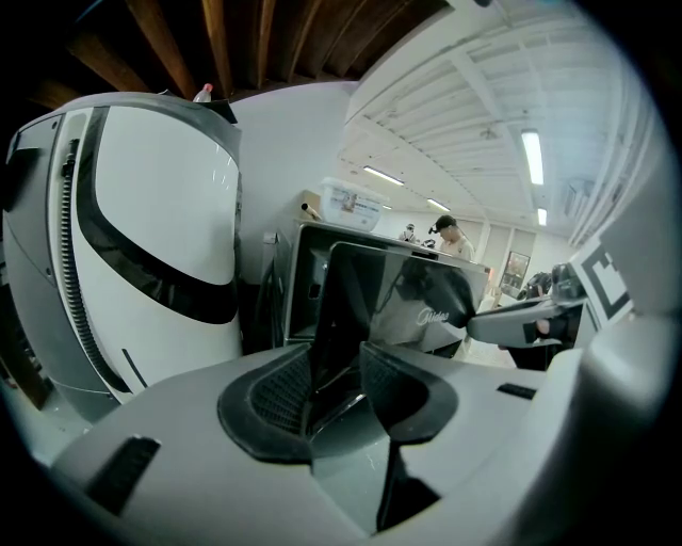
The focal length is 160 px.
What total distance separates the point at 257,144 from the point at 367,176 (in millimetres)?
3567

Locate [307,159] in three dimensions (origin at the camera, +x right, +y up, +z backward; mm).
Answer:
(-296, 1027, -1317)

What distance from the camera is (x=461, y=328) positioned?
0.155 metres

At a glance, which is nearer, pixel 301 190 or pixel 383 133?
pixel 301 190

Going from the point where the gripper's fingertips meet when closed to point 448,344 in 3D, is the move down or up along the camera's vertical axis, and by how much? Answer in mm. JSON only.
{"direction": "down", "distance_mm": 33}

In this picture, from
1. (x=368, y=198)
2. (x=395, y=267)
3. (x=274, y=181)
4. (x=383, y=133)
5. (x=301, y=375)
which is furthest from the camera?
(x=383, y=133)

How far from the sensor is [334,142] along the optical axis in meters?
1.375

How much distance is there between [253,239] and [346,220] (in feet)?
4.153

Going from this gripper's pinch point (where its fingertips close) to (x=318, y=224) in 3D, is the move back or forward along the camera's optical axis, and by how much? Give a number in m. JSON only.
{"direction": "forward", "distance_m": 0.050}

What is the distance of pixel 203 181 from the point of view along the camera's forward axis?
0.686ft

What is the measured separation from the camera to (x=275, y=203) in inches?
52.09

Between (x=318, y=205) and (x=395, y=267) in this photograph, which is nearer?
(x=395, y=267)

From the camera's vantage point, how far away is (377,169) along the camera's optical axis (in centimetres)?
349.8

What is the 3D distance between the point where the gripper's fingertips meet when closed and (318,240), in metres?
0.104

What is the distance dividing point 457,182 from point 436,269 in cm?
444.3

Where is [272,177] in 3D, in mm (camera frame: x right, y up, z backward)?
(-579, 795, -1225)

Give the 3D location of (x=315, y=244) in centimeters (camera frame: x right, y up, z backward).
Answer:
(-2.4, 2.6, -16.5)

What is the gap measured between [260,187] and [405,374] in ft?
5.041

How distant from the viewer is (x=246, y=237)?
4.241 ft

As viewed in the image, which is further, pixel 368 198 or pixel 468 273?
pixel 368 198

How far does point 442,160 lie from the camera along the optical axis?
2.406 m

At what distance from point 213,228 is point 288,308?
0.239 m

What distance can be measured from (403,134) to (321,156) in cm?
176.1

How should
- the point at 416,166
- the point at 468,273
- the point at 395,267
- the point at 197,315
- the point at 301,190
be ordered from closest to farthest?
1. the point at 395,267
2. the point at 468,273
3. the point at 197,315
4. the point at 301,190
5. the point at 416,166

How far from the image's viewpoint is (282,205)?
1.364 metres

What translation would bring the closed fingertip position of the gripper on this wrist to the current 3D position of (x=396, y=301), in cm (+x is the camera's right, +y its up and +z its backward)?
(3.7, 2.8, -1.1)

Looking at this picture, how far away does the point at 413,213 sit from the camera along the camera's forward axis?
5545mm
